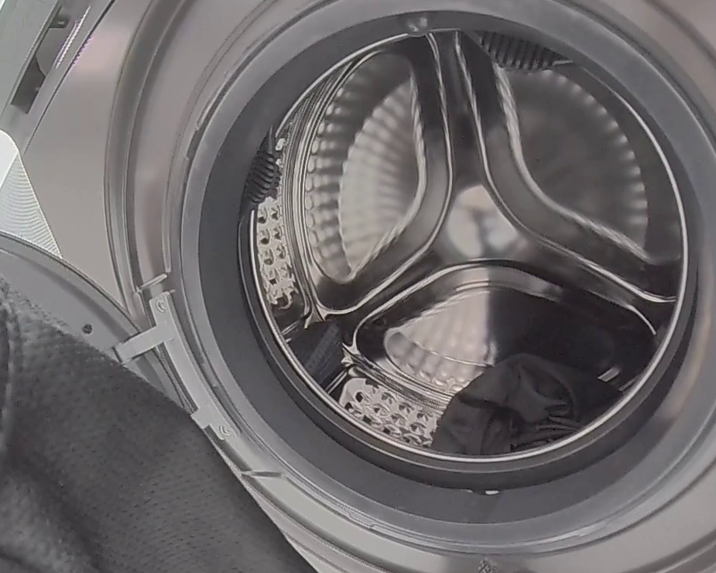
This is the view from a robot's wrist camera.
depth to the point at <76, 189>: 10.7 in
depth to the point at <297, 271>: 22.4 in
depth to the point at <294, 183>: 21.4 in
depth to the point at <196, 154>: 8.8 in
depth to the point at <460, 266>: 18.6 in
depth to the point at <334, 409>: 13.4 in
